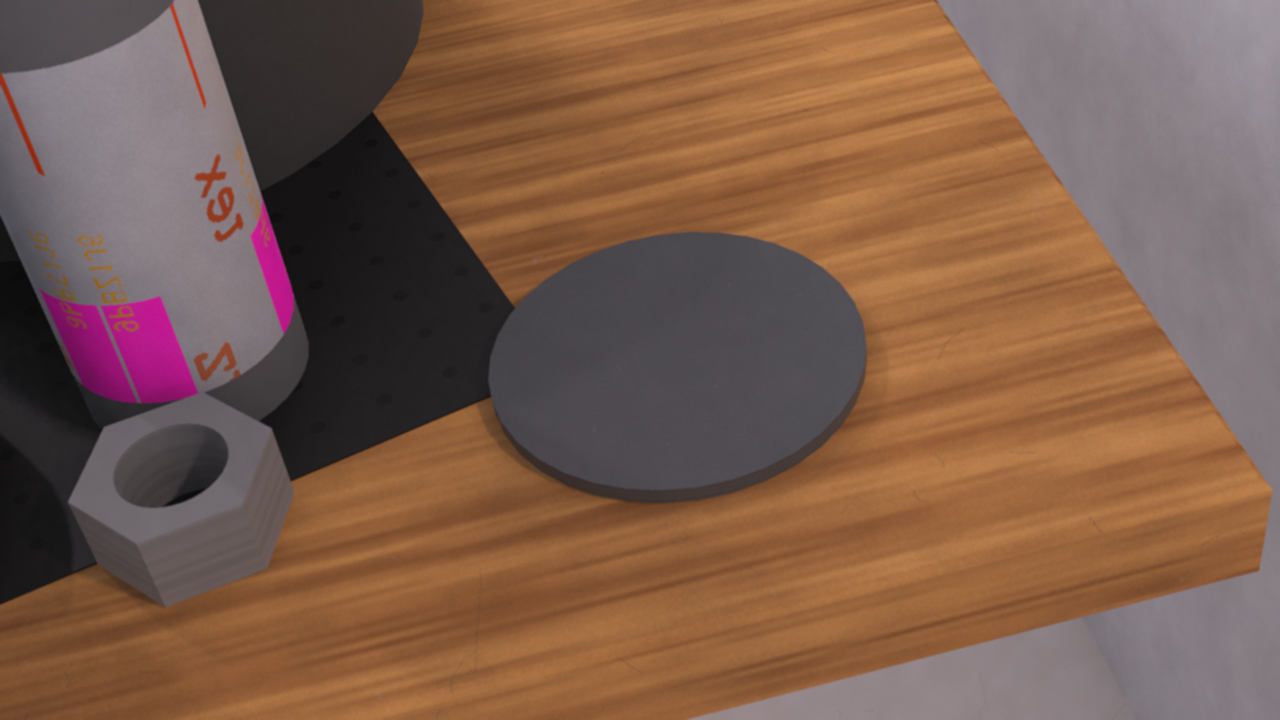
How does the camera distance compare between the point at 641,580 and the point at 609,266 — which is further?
the point at 609,266

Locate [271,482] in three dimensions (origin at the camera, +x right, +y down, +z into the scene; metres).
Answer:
(-0.079, 0.026, 0.390)

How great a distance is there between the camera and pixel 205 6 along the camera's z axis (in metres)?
0.451

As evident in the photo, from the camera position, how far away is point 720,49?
0.516 metres

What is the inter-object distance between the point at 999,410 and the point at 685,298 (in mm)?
80

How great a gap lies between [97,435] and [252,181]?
74mm

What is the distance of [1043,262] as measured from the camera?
432mm

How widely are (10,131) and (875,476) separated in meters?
0.190

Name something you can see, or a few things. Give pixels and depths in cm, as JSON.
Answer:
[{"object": "nut", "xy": [169, 470], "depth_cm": 40.2}]

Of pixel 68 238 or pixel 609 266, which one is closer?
pixel 68 238

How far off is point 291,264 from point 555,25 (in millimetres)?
121

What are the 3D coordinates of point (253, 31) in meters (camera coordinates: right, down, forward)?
(-0.098, -0.084, 0.464)

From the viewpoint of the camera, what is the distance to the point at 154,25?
1.176 ft

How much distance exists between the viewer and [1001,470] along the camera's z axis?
1.262ft

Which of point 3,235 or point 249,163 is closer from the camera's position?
point 249,163

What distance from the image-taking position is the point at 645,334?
42.3 centimetres

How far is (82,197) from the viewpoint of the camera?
370 millimetres

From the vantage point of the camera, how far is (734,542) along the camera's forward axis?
37.9 cm
